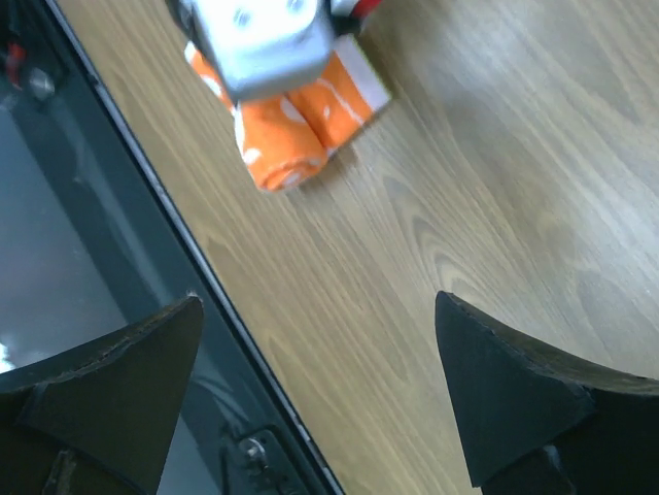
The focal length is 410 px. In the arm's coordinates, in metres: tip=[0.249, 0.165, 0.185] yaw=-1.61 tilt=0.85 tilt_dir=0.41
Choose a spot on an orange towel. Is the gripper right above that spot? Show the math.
Orange towel: pixel (289, 133)
Spot straight below the gripper: (421, 250)
Error right in the image ≈ -0.079 m
Error up in the image ≈ 0.081 m
Image right, in the arm's axes = (cos(yaw), sin(yaw)) = (cos(-1.61), sin(-1.61)) = (-0.039, -0.999)
Image up, in the arm's axes = (-sin(yaw), cos(yaw)) = (0.999, -0.039)
Move = error right × image right + error up × image up = -0.079 × (-0.039, -0.999) + 0.081 × (0.999, -0.039) = (0.084, 0.076) m
Goal = tip + move = (0.249, 0.165) + (0.084, 0.076) = (0.333, 0.241) m
Length of the move = √(0.084² + 0.076²) = 0.113 m
Lined up (within 0.02 m)? 0.113 ≥ 0.02, so no
